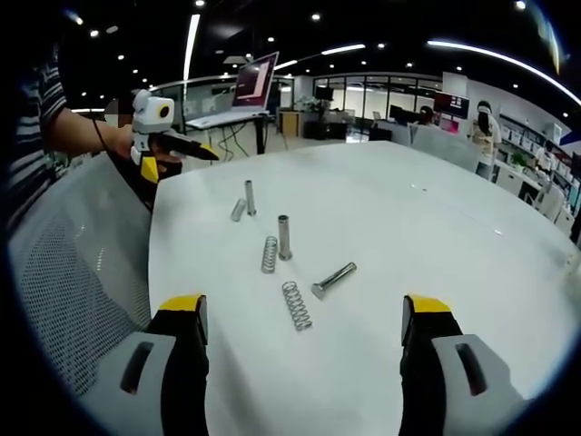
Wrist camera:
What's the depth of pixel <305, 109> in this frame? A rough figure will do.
4.7 meters

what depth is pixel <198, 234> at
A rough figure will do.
0.3 meters

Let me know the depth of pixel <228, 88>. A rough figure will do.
4.6 meters

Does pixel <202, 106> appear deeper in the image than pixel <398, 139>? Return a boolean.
True

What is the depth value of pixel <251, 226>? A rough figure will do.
0.3 meters

